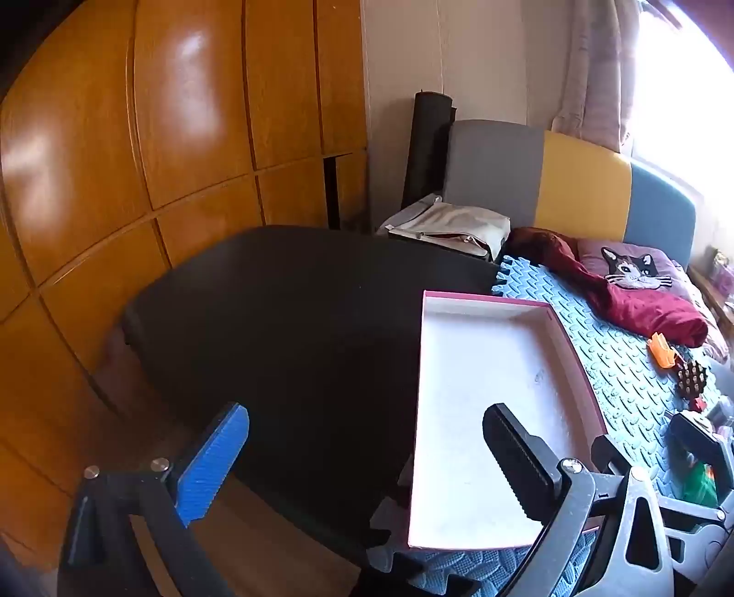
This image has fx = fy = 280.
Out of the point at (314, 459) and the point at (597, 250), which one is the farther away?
point at (597, 250)
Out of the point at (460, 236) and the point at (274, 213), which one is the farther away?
point at (274, 213)
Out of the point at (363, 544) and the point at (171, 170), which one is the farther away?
point at (171, 170)
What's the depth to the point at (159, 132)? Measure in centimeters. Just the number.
45.6
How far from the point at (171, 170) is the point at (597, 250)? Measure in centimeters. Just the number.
131.3
